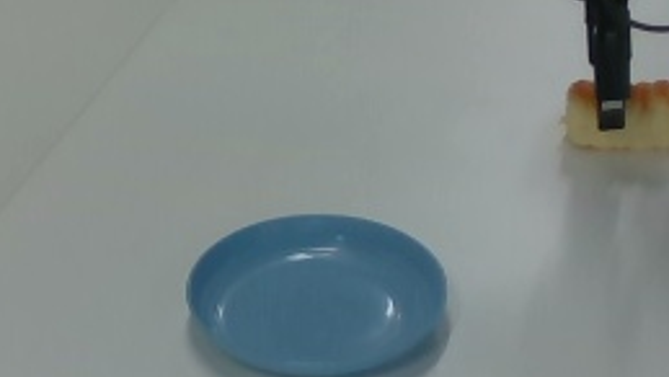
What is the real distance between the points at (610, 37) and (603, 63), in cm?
2.2
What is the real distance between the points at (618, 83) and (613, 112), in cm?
3.1
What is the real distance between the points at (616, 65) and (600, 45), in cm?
2.3
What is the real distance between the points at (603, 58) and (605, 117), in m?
0.069
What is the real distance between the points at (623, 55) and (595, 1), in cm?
5.1
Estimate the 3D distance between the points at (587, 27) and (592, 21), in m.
0.006
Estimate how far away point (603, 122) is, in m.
1.332
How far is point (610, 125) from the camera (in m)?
1.325
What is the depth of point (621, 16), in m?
1.278
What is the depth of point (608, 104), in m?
1.312
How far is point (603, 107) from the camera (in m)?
1.322
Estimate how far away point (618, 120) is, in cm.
132.0
